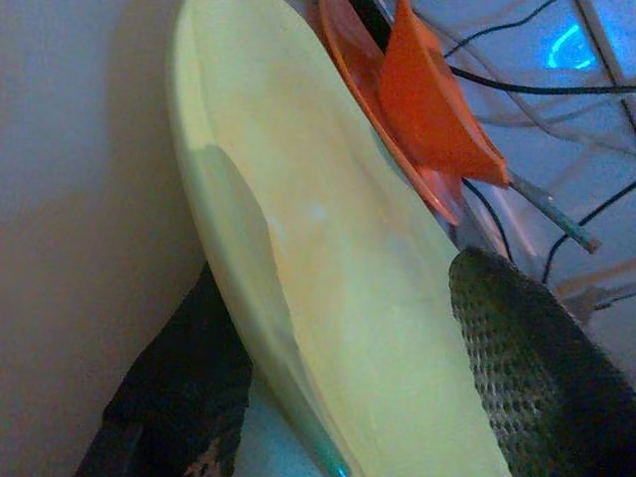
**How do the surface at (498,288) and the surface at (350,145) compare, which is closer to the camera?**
The surface at (498,288)

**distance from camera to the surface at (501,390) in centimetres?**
7.7 cm

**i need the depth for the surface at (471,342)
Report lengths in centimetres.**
9.0 cm

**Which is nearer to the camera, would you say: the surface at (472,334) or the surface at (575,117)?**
The surface at (472,334)

